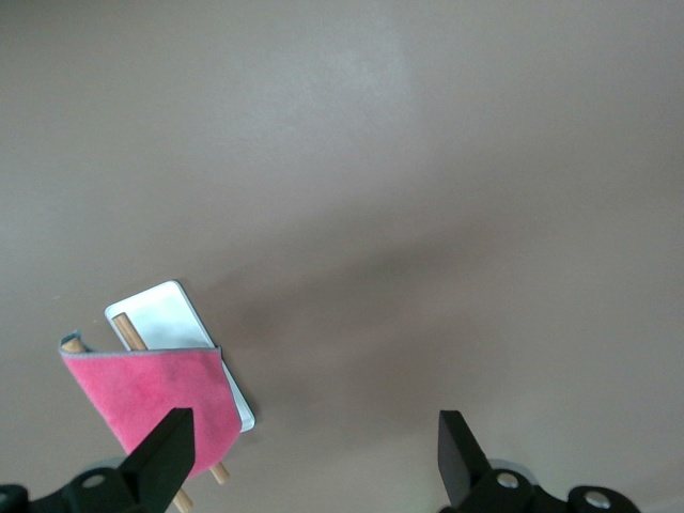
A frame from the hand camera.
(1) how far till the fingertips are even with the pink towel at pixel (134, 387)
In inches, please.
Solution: It's 10.3in.
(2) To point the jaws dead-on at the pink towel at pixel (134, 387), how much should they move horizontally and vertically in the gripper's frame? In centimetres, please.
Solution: It's 21.3cm left and 9.5cm down.
